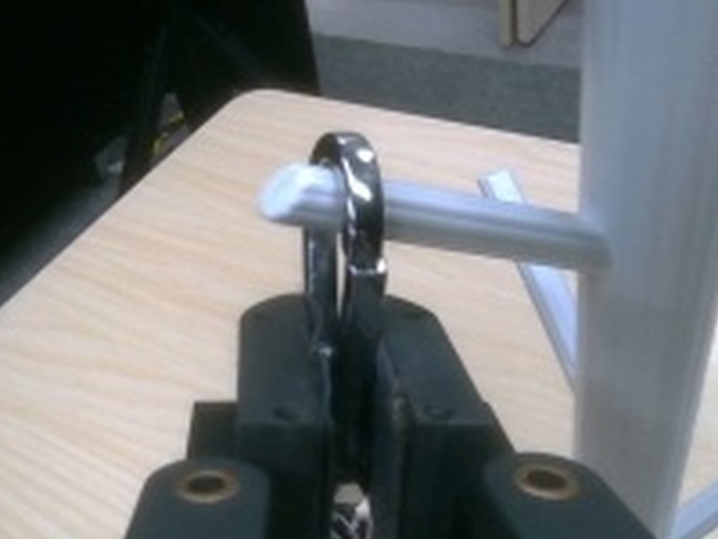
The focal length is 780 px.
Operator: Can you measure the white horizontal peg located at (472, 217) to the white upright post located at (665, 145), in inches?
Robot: Best guess: 1.1 in.
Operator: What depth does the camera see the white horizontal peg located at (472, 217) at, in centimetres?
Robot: Roughly 8.5 cm.
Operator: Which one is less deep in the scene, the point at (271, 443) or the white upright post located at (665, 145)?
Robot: Looks like the point at (271, 443).
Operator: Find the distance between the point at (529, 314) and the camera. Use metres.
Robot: Estimated at 0.357 m.
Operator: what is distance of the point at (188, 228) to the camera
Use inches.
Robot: About 17.5 in from the camera.
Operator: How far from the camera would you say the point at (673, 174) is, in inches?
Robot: Roughly 3.9 in from the viewpoint.
